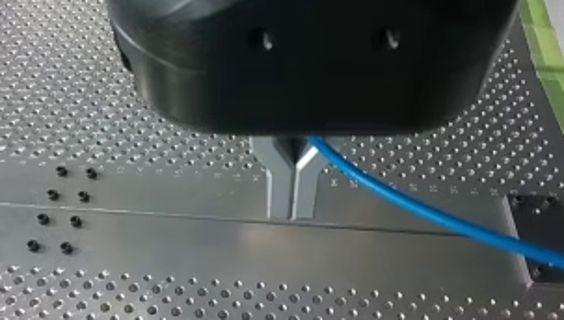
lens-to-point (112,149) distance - 23in.
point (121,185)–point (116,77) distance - 7in.
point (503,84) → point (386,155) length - 8in.
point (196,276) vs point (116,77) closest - Point (196,276).
